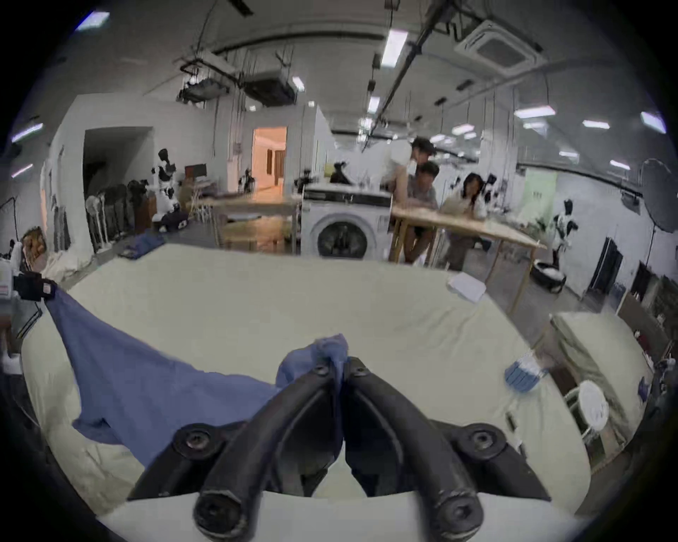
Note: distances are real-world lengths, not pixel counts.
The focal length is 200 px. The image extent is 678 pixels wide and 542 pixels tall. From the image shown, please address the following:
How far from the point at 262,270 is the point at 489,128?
23.578 ft

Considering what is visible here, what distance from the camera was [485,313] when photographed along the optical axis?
604 millimetres

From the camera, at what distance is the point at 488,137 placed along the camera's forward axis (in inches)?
157.85

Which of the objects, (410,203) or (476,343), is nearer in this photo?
(476,343)

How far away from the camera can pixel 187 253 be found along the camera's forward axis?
0.827 meters

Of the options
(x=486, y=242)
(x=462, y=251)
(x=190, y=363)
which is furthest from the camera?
(x=486, y=242)

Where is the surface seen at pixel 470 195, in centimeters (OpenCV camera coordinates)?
(137.1, -78.9, 171.4)

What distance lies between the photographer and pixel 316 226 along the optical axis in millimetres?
1306

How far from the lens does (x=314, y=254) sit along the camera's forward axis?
1.405 meters

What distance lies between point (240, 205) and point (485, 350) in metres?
1.596

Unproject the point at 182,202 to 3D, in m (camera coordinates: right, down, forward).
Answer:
(-3.431, -1.501, 3.364)

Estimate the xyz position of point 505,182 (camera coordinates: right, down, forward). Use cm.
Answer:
(496.0, -265.4, 424.1)

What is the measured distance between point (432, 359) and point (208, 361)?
517mm

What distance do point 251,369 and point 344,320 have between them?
10.65 inches

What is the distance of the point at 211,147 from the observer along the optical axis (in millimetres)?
4383

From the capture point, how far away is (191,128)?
3.451 m

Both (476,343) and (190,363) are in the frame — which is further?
(476,343)

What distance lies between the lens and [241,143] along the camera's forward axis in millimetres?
4968

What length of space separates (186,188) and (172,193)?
87.2 centimetres

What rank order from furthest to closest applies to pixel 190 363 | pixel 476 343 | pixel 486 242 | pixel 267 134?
1. pixel 267 134
2. pixel 486 242
3. pixel 476 343
4. pixel 190 363

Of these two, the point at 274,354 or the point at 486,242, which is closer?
the point at 274,354

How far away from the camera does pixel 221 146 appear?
173.30 inches

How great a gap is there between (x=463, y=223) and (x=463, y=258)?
2.544ft
